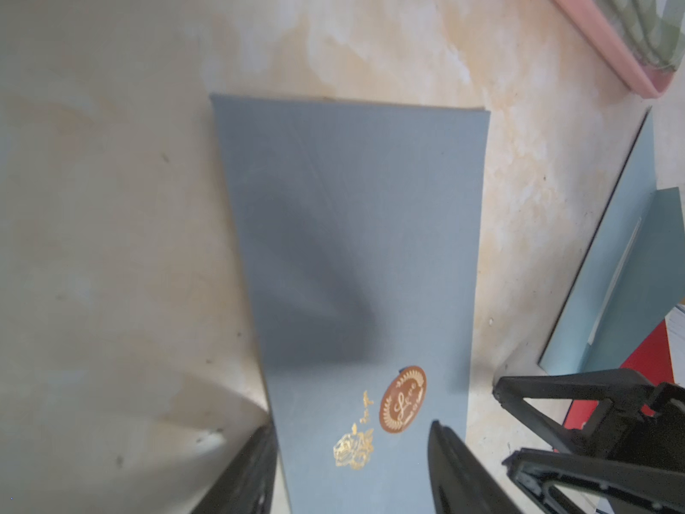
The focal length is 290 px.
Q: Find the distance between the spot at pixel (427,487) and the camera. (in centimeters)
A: approx. 15.5 centimeters
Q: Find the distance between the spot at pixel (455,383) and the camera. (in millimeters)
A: approx. 150 millimeters
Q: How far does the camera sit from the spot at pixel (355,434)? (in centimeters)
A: approx. 11.4 centimeters
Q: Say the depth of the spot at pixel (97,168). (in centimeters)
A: approx. 5.9 centimeters
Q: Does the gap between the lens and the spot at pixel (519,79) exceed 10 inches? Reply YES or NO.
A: NO
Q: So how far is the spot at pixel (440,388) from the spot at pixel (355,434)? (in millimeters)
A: approx. 54 millimeters
